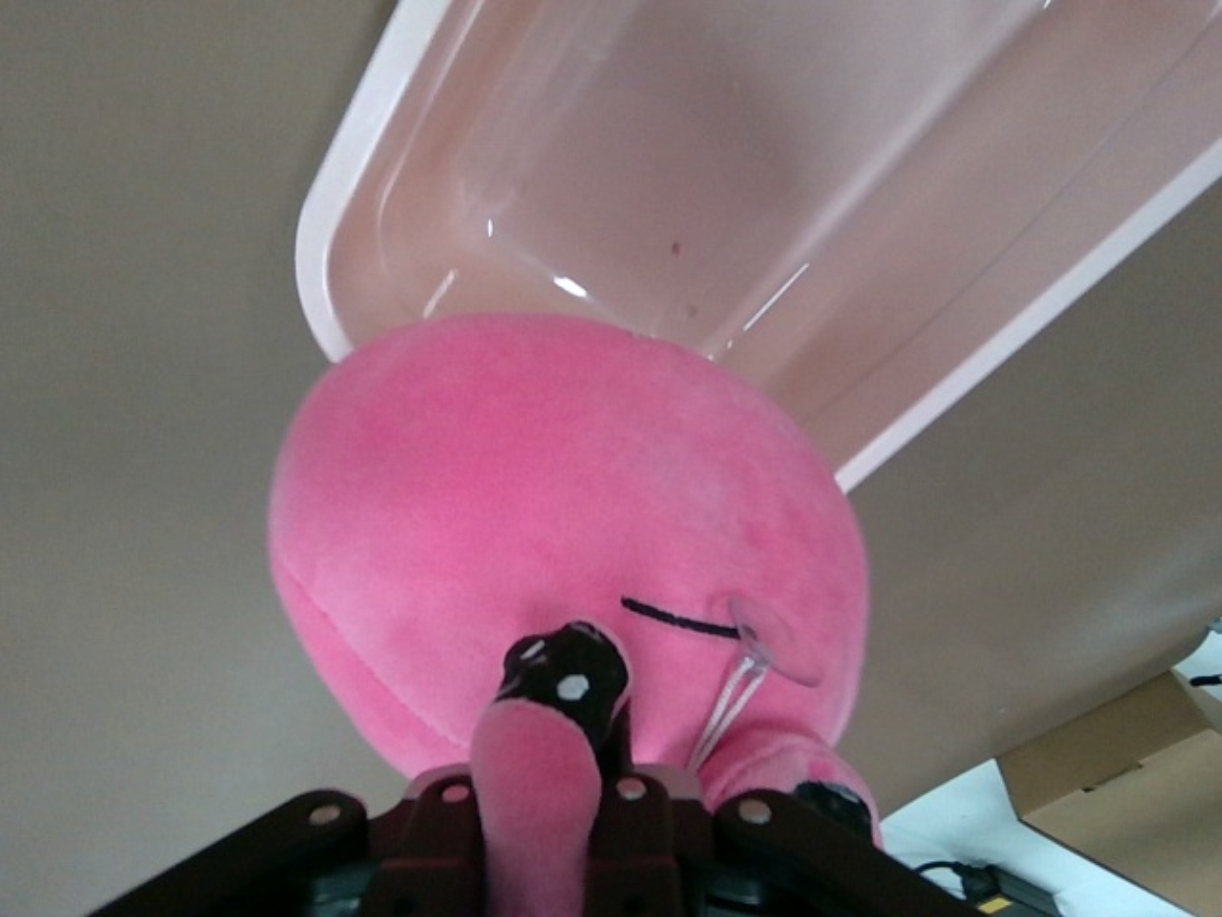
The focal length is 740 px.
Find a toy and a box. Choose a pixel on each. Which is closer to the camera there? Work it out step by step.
Toy: at (545, 514), depth ~ 17.5 cm
Box: at (1121, 784), depth ~ 58.7 cm
Comparison: 17.5 < 58.7
Closer to the camera: toy
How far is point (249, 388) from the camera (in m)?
0.461
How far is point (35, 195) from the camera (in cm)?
39.5
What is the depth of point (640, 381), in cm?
20.3
